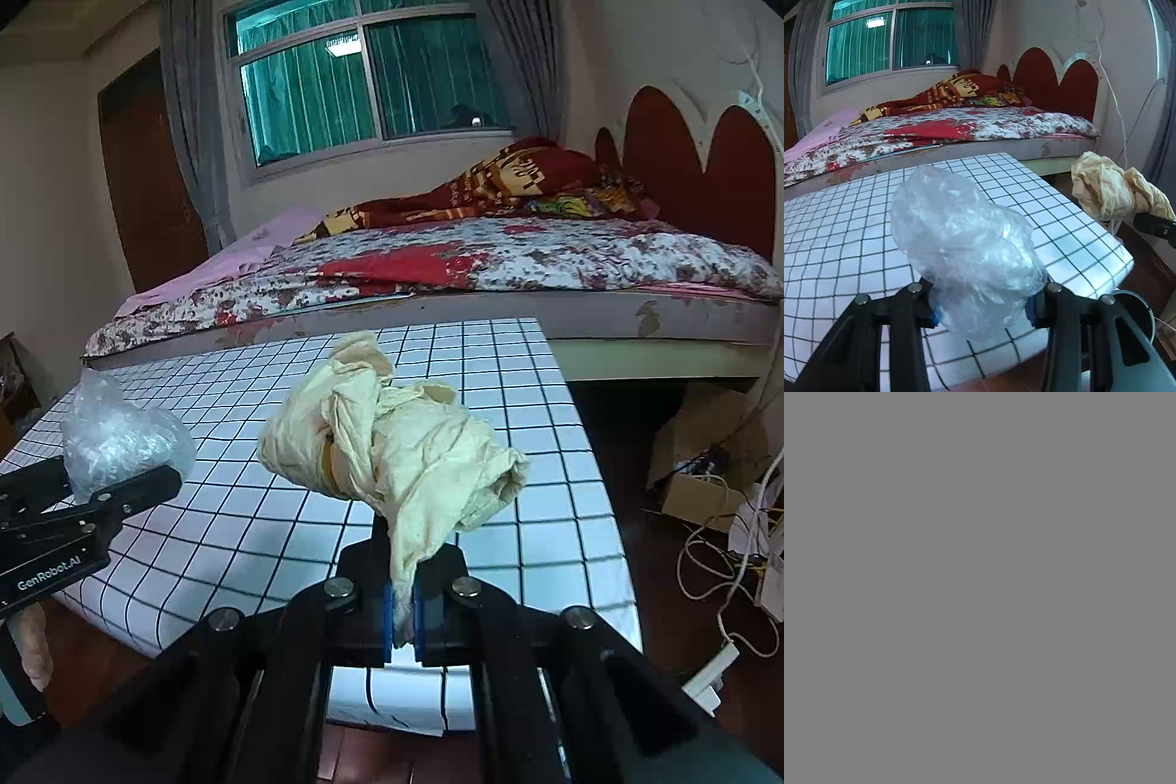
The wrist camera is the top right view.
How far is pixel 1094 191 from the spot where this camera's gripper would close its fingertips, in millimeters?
104

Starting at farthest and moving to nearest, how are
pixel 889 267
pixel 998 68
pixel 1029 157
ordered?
pixel 998 68 > pixel 1029 157 > pixel 889 267

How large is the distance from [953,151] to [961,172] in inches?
6.23

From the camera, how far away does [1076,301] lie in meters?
0.065

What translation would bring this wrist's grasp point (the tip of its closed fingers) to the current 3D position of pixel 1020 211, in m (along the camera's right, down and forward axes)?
(0.077, -0.011, 0.229)

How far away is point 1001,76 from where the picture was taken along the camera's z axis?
1.718 metres

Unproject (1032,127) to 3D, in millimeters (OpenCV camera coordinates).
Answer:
(222, -297, 737)

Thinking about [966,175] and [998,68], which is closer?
[966,175]

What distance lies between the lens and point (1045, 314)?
6.6 cm

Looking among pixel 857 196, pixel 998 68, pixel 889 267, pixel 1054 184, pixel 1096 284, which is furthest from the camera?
pixel 998 68

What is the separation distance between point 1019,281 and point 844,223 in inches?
15.70

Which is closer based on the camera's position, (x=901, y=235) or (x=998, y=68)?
(x=901, y=235)

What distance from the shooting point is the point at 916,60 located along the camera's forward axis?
154.5 centimetres

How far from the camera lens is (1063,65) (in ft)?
3.156

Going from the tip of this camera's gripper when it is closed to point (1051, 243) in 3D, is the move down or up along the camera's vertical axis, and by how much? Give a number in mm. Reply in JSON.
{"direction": "down", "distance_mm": 37}

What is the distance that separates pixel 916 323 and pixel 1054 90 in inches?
57.46

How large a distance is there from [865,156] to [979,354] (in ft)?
2.014

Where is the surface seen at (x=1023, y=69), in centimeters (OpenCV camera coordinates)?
(38.4, -115.9, 136.4)

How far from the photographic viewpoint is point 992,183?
0.452 meters

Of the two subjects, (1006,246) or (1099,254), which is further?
(1099,254)

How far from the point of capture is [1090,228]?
308 millimetres

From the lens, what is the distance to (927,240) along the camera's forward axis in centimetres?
7.8

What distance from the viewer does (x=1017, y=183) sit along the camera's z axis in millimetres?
451

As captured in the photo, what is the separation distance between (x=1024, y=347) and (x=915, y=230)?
18.5 centimetres

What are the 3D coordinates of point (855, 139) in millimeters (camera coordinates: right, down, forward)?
(-434, -202, 514)

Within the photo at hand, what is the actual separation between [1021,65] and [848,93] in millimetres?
1768

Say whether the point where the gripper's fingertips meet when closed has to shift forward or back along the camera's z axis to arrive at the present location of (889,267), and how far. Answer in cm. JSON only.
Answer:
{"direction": "forward", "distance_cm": 11.5}
